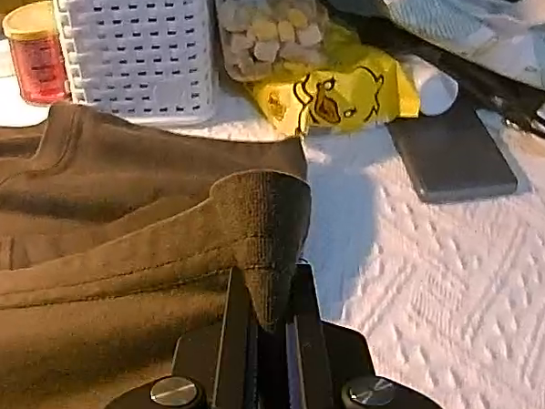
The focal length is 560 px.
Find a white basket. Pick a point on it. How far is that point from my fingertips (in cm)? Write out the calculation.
Where the fingertips would meet: at (271, 288), depth ~ 12.9 cm
White basket: at (134, 25), depth ~ 32.6 cm
Ahead = object depth - fingertip depth = 32.6 - 12.9 = 19.7 cm
Right of the fingertips ~ -8.0 cm
Down from the fingertips ~ -10.2 cm
Distance = sqrt(ahead**2 + right**2 + down**2) = sqrt(19.7**2 + (-8.0)**2 + (-10.2)**2) = 23.6 cm
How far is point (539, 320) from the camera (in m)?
0.24
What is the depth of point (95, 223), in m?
0.29
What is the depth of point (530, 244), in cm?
28.0
